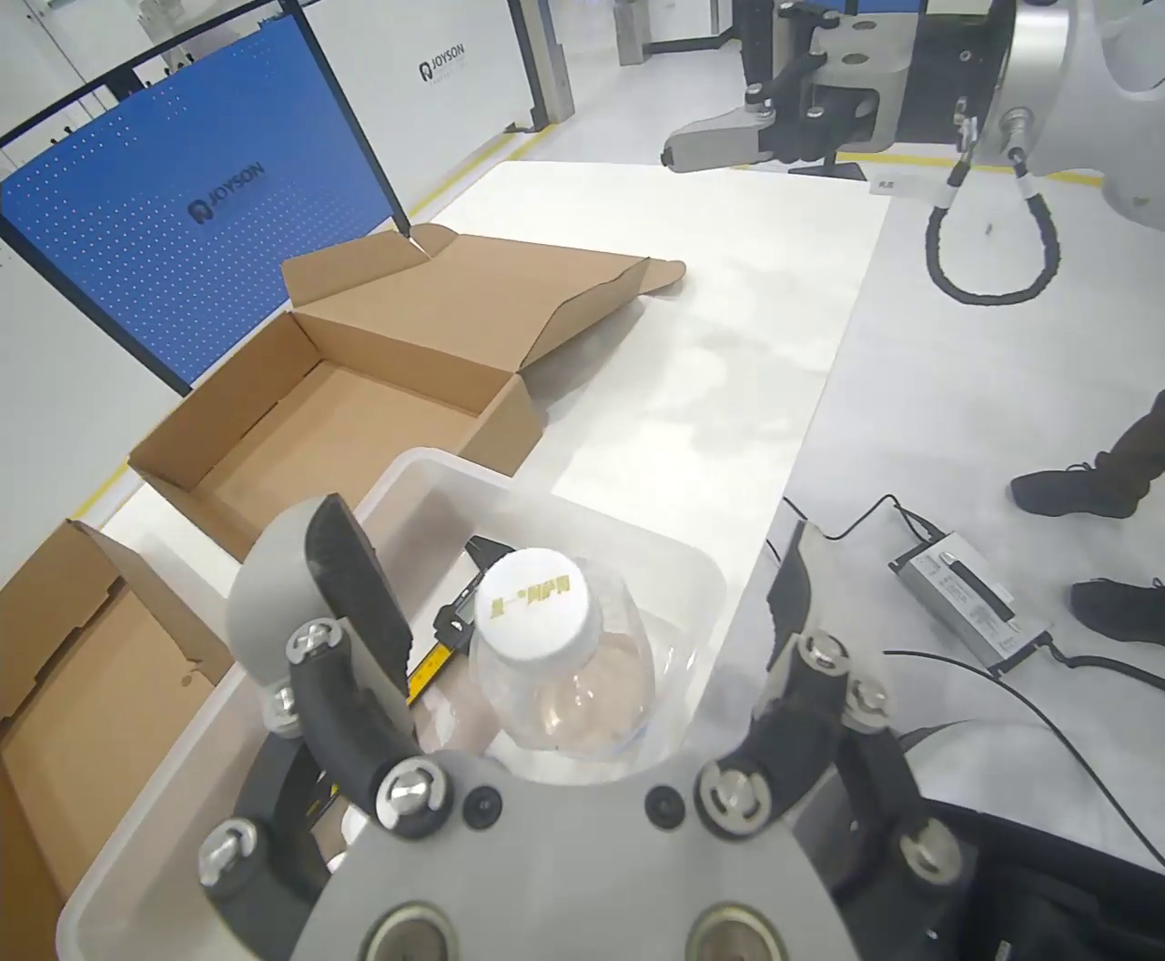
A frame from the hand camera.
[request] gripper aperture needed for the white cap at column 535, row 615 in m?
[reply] 0.029 m.
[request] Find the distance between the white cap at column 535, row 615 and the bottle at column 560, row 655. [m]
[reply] 0.011 m.
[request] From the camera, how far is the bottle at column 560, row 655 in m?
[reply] 0.103 m.
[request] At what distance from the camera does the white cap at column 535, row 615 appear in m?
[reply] 0.106 m.
